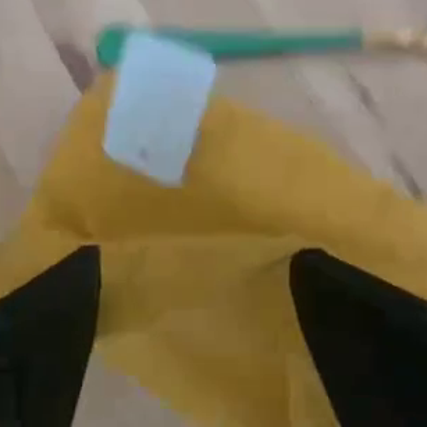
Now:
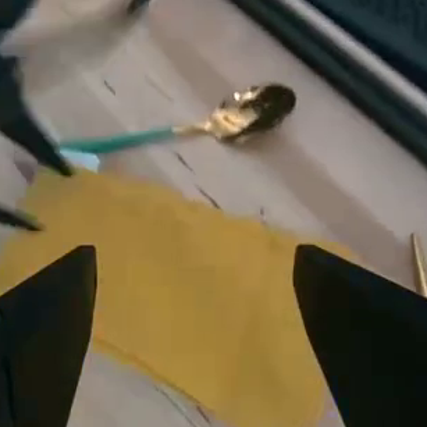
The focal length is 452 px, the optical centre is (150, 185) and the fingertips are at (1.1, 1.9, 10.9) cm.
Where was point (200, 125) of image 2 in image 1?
[412, 37]
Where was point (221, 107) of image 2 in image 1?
out of view
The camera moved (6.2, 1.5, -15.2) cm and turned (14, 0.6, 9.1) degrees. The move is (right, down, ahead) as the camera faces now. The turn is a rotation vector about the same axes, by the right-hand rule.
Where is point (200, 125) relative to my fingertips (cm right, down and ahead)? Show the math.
In image 1: (412, 37)
Lens distortion: small
With the camera's turn undone = (412, 37) rotated by (-14, -0.6, -9.1) degrees = (375, 116)
Parallax in x = 375 - 200 = 175 px
Pixels from centre = 375 - 150 = 225 px
Depth = (focal length * move right - pixels from centre * move ahead) / parallax = (452 * 6.2 - 225 * (-15.2)) / 175 = (2802.4 - (-3420)) / 175 = 6222.4 / 175 = 35.6 cm
Right of the camera = (x - centre x) * depth / focal length = (200 - 150) * 35.6 / 452 = 3.9 cm
Down from the camera = (y - centre y) * depth / focal length = (125 - 185) * 35.6 / 452 = -4.7 cm
Offset = (right, down, depth) - fingertips = (3.9, -4.7, 35.6) - (1.1, 1.9, 10.9) = (2.8, -6.6, 24.7) cm
Between the fingers? no
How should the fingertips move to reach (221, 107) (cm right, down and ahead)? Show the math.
In image 1: out of view, so can't triangulate
Depth by eye: about 34.4 cm
Right of the camera = (x - centre x) * depth / focal length = (221 - 150) * 34.4 / 452 = 5.4 cm
Down from the camera = (y - centre y) * depth / focal length = (107 - 185) * 34.4 / 452 = -5.9 cm
Offset = (right, down, depth) - fingertips = (5.4, -5.9, 34.4) - (1.1, 1.9, 10.9) = (4.3, -7.8, 23.5) cm
Between the fingers? no
